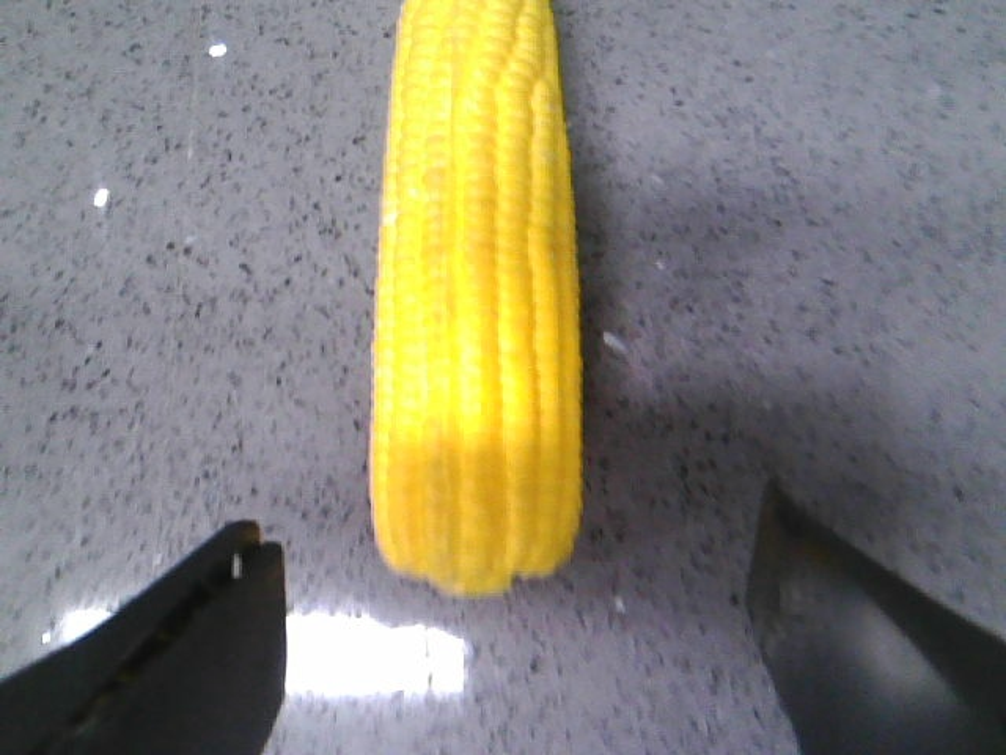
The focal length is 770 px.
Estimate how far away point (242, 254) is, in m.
0.223
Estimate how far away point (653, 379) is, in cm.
21.8
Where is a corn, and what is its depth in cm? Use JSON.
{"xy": [477, 338], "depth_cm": 17.5}
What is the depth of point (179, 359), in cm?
21.9
